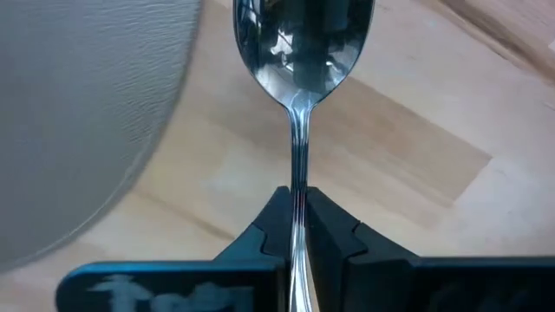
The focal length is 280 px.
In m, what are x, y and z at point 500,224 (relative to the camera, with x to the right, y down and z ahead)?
(0.107, 0.034, 0.134)

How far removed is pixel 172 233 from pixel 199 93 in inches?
2.91

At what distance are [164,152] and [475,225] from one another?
15.1cm

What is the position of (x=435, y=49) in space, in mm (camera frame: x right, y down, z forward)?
(61, -40, 107)

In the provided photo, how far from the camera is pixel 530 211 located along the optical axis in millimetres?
130

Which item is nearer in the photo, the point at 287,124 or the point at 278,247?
the point at 278,247

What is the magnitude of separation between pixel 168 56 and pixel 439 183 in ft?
0.420

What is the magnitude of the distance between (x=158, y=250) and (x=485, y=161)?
6.41 inches

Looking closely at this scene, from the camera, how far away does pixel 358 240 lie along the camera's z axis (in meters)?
0.066

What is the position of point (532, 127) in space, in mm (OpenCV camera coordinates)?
(106, -11, 116)

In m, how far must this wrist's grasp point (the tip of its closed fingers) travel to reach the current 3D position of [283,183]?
0.023

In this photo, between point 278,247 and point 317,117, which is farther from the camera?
point 317,117

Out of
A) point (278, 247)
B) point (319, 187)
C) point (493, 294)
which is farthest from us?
point (319, 187)

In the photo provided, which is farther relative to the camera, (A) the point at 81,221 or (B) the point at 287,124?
(A) the point at 81,221

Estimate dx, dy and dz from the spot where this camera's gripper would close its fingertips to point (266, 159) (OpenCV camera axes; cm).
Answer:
(-1.5, -1.6, 1.7)

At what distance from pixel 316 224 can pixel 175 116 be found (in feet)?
0.250

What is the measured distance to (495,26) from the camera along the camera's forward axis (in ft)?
0.339

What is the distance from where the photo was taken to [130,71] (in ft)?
0.371

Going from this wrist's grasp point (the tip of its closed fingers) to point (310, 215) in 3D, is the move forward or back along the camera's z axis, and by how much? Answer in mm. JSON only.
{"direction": "back", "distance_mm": 21}

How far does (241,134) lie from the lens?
123 millimetres

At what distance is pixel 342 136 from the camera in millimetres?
121

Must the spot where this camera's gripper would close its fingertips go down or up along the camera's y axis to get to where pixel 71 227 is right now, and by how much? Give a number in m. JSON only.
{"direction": "down", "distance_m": 0.019}

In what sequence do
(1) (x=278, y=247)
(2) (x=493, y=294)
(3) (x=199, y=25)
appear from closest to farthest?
1. (2) (x=493, y=294)
2. (1) (x=278, y=247)
3. (3) (x=199, y=25)

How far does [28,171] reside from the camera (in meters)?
0.131

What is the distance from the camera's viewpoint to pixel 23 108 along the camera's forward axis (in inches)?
4.74

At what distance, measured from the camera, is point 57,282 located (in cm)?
16.0

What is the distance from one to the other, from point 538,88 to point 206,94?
132 millimetres
